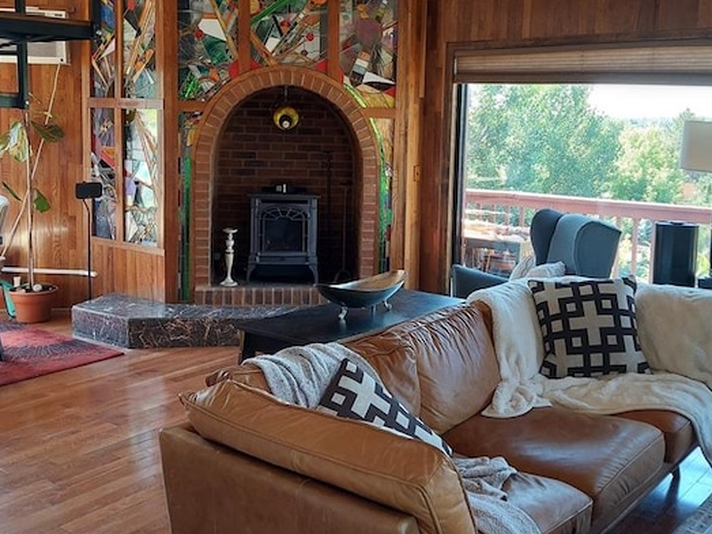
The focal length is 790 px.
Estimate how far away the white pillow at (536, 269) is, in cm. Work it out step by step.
Edges: (512, 270), (565, 268)
Real size ≈ 27.6 cm
Apparent size = √((565 - 512)² + (270 - 268)²) = 53 px
Distance from the camera = focal length · real size / apparent size = 790 · 27.6 / 53 = 411.4 cm
